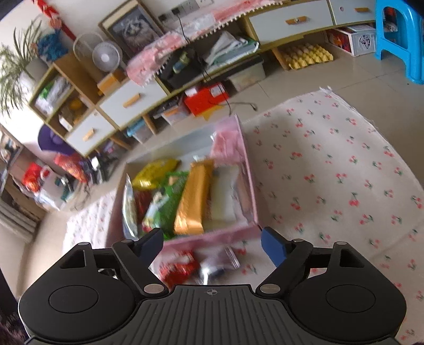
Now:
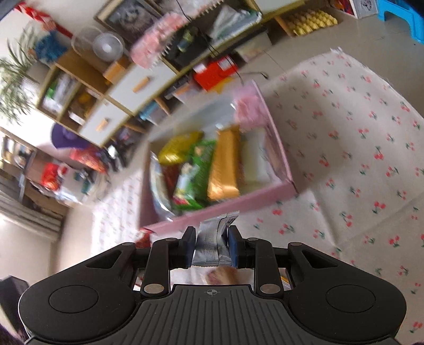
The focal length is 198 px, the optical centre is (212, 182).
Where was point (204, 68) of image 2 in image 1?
[195, 92]
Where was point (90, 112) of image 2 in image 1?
[79, 120]
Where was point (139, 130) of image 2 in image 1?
[124, 145]
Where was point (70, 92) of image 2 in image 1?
[63, 96]
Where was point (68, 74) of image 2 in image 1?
[64, 77]
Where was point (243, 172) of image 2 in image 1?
[211, 209]
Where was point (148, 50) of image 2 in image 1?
[143, 67]
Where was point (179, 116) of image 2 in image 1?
[164, 137]
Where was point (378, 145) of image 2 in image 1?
[354, 191]
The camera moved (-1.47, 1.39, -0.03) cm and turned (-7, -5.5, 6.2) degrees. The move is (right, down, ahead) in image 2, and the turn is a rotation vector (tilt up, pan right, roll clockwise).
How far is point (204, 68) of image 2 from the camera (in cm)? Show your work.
Match in image 1: (195, 92)
Lens distortion: too large to triangulate
Estimated depth ≈ 91.8 cm
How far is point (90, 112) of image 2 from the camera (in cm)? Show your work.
Match in image 1: (79, 120)
Lens distortion: too large to triangulate
Estimated depth ≈ 101.4 cm
